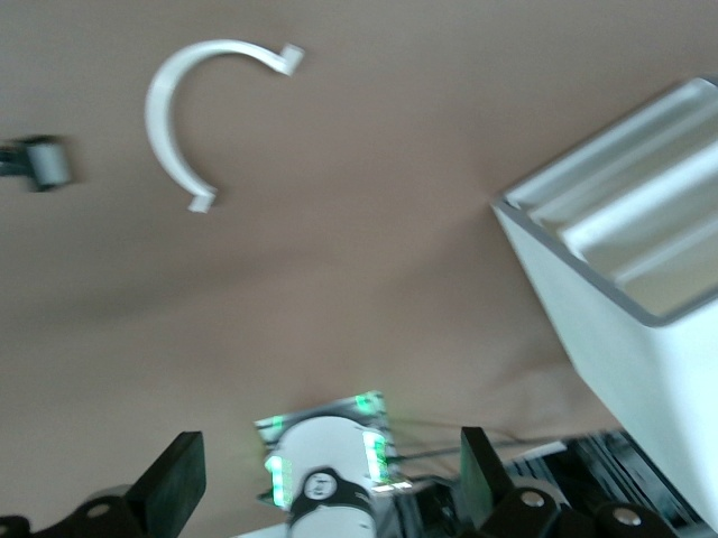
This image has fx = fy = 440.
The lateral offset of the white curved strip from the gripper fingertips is 7.5 in to the left.
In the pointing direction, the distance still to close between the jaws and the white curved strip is 11.0 in.
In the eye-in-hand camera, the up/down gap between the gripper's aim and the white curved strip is 8.0 in up.
